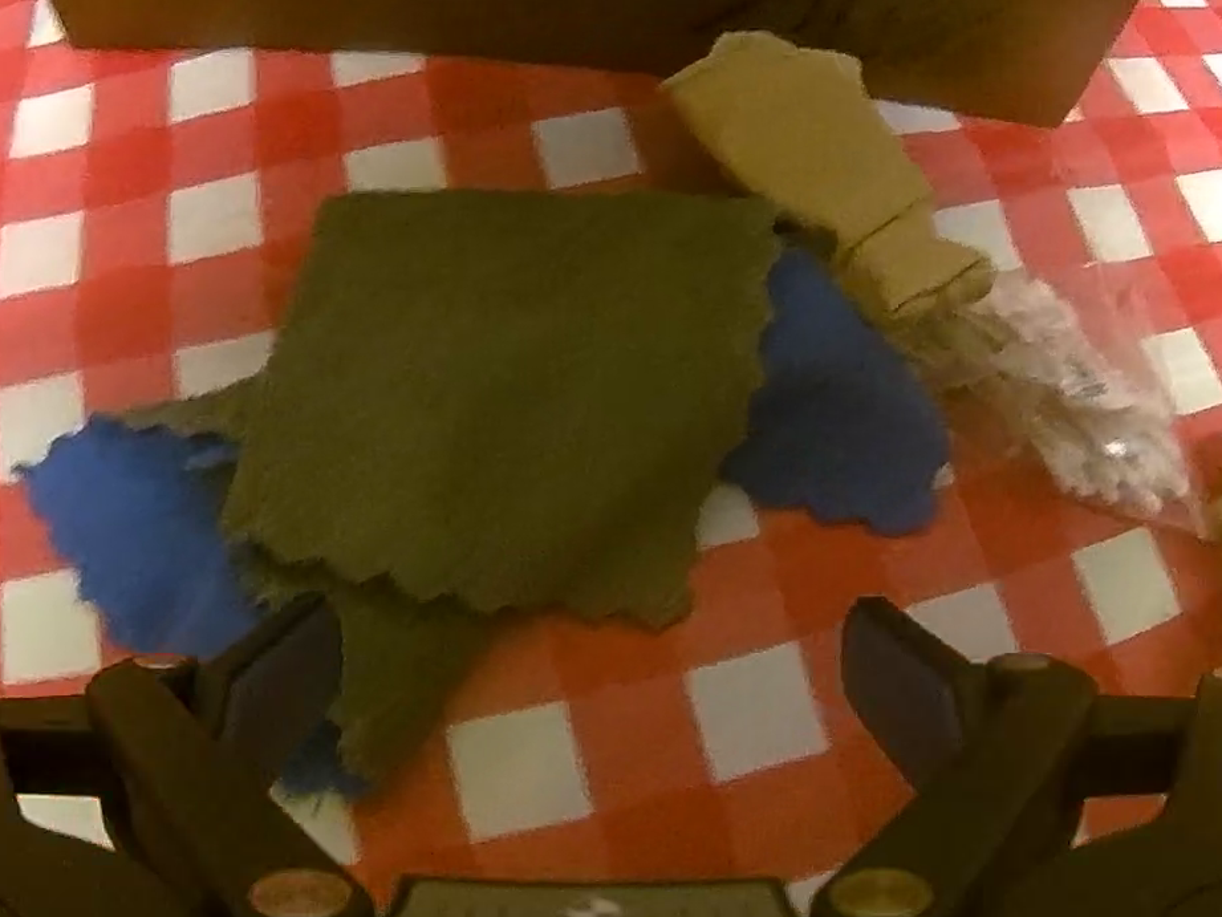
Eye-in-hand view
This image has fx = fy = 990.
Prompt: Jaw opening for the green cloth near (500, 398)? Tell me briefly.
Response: Roughly 11.2 cm.

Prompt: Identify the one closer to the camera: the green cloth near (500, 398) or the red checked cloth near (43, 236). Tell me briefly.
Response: The green cloth sits closer.

